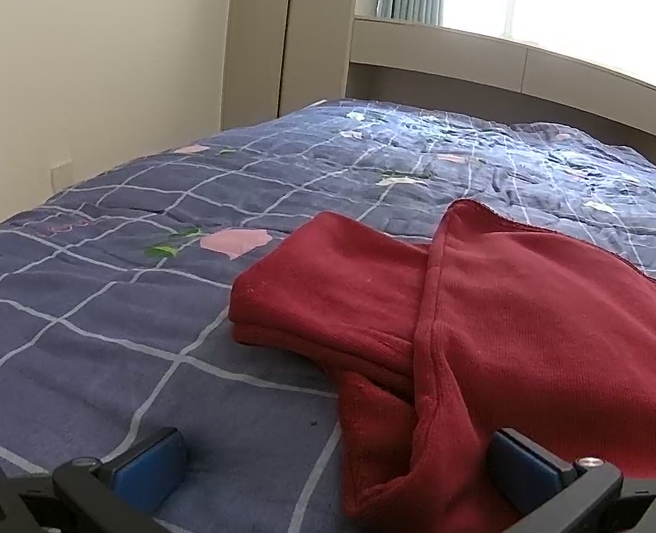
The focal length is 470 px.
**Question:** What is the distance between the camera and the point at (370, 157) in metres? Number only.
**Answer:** 0.571

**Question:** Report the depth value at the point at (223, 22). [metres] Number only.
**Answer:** 1.812

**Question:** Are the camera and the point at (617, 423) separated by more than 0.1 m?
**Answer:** Yes.

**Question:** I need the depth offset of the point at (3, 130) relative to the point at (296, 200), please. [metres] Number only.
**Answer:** 0.553

